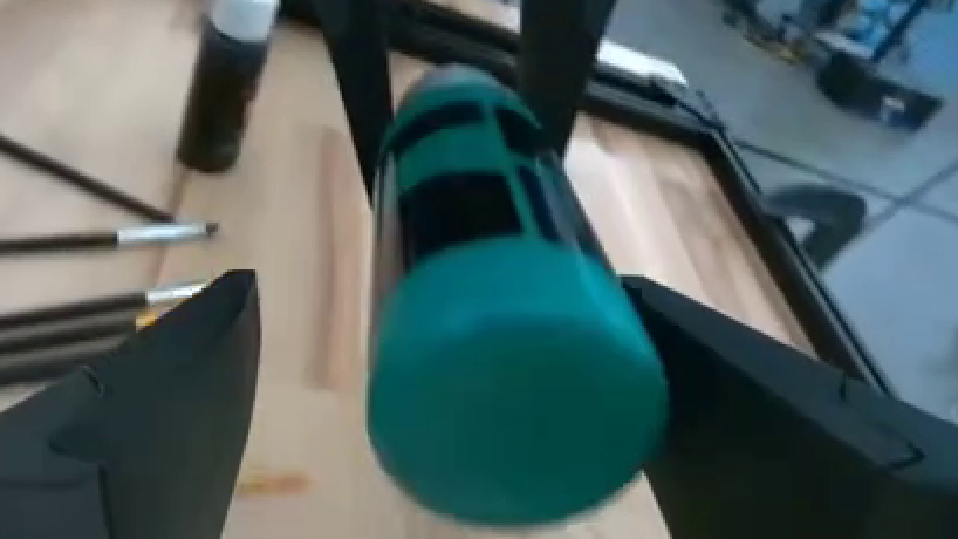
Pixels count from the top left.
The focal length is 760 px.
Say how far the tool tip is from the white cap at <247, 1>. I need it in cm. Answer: That's about 26.8 cm.
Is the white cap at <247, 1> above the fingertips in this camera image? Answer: Yes.
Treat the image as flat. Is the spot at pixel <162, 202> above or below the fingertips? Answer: In the image, the spot at pixel <162, 202> is above the fingertips.
